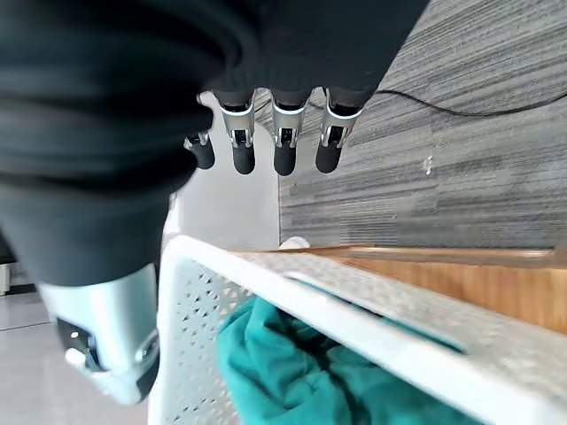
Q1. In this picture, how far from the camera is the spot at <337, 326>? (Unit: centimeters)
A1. About 10.4 centimeters.

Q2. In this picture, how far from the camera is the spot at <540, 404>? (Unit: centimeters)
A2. About 6.4 centimeters.

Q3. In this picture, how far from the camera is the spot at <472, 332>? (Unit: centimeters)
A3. About 11.6 centimeters.

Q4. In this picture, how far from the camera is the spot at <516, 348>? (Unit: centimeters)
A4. About 9.6 centimeters.

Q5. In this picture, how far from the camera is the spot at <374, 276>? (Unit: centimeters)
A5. About 21.8 centimeters.

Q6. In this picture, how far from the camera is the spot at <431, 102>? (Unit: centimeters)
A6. About 61.8 centimeters.

